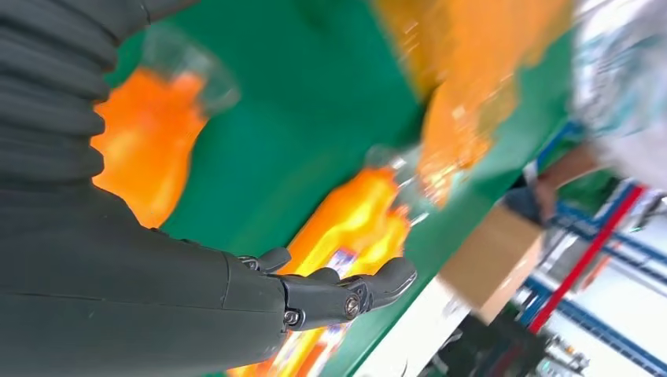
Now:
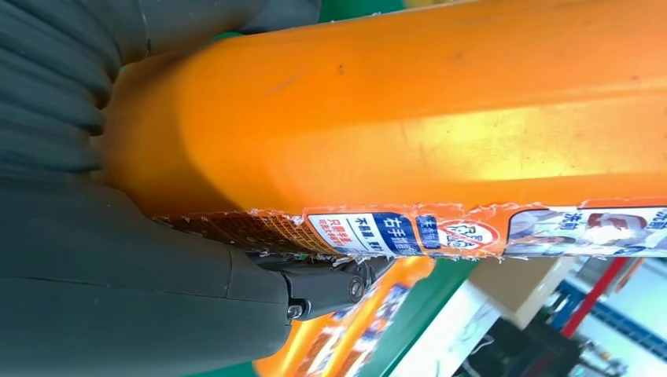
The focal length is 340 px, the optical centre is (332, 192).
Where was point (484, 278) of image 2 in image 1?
[453, 274]
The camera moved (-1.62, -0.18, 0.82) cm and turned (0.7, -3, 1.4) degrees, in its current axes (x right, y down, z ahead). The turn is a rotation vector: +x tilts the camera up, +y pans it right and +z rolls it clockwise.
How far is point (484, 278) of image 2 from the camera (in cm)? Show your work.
Same point in image 1: (453, 274)
Lens distortion: small
Corrected for the turn = (453, 274) rotated by (-0.7, 3, -1.4) degrees = (476, 277)
Disparity in x = 476 - 484 = -8 px, too small to triangulate
Depth by eye ≈ 76.9 cm
